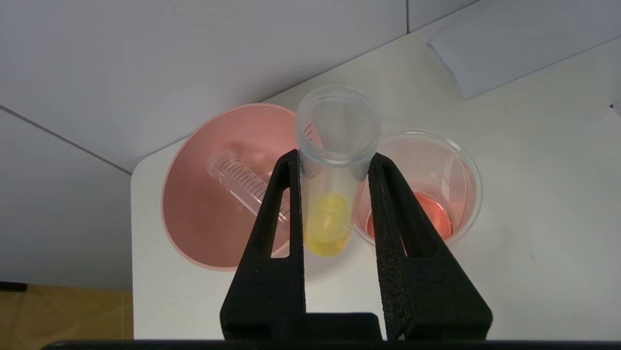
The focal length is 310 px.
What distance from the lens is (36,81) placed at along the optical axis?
27.9 centimetres

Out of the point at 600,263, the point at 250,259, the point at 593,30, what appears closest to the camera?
the point at 250,259

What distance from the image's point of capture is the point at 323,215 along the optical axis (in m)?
0.139

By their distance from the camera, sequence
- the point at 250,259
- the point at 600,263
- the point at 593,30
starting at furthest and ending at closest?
the point at 593,30
the point at 600,263
the point at 250,259

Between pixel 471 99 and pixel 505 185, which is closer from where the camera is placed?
pixel 505 185

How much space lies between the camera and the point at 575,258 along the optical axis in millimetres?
233

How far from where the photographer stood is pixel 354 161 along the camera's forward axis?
0.111 m

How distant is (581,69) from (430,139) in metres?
0.216

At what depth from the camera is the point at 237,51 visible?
319 mm

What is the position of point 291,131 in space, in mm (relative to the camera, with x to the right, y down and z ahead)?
(-14, -37, 286)

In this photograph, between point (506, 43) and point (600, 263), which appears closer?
point (600, 263)

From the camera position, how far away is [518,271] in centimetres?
24.1

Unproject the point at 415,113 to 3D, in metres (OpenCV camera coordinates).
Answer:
(0.111, -0.061, 0.322)

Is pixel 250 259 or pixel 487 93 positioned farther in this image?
pixel 487 93

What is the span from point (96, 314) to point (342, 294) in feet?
4.905

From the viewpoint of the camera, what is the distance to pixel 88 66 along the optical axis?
283 mm

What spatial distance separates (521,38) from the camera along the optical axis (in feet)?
1.039

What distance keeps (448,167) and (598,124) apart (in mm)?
174

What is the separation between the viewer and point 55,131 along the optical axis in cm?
33.0

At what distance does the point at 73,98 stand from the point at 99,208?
233mm

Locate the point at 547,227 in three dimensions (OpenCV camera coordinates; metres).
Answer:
(0.191, 0.044, 0.246)

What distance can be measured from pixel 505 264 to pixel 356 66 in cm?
25.3

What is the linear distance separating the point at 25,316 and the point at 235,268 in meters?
1.842
